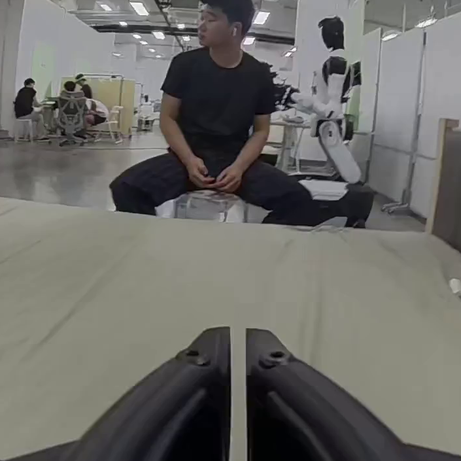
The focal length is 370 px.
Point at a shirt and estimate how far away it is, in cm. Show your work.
Position in the image: (223, 101)
Edges: (180, 101), (274, 101)
Span in the image = 274 - 180 = 94 px
Real span ≈ 40.6 cm
Distance from the camera = focal length × real span / span in the image = 370 × 40.6 / 94 = 159.8 cm
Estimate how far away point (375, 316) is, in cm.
57.6
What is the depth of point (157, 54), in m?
7.13
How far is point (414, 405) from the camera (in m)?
0.36
